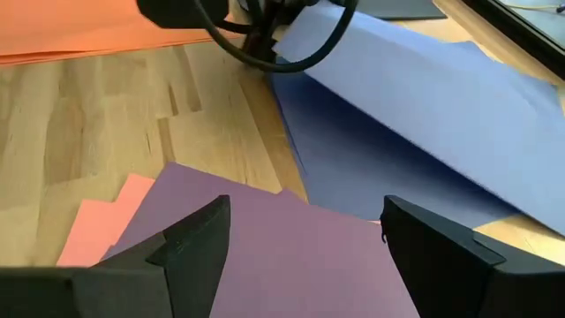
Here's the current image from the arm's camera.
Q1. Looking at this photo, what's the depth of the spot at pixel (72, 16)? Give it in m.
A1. Around 0.338 meters.

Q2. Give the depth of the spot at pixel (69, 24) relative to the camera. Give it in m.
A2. 0.327 meters, roughly.

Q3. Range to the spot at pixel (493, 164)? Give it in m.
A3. It's about 0.270 meters away.

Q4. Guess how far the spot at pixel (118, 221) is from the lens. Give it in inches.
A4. The depth is 8.3 inches.

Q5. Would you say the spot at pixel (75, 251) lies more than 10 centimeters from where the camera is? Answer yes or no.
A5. Yes.

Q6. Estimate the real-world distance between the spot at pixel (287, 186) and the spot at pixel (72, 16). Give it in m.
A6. Straight line: 0.334 meters.

